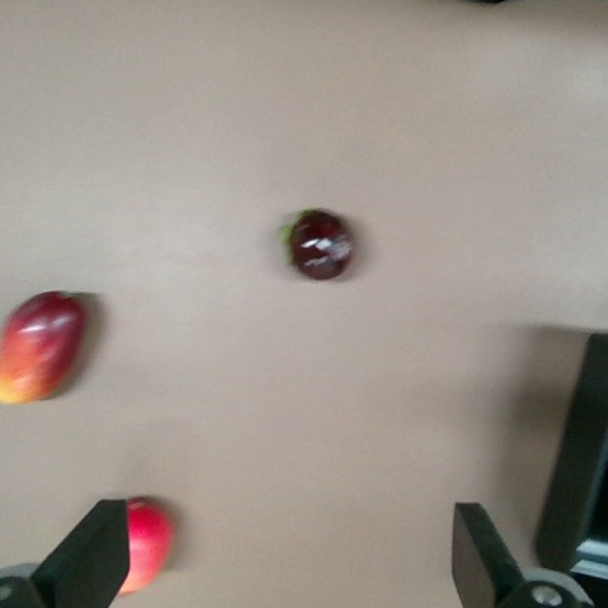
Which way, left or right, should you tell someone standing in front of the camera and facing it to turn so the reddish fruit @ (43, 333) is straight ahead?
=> right
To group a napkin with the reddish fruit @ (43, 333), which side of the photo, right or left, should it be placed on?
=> left
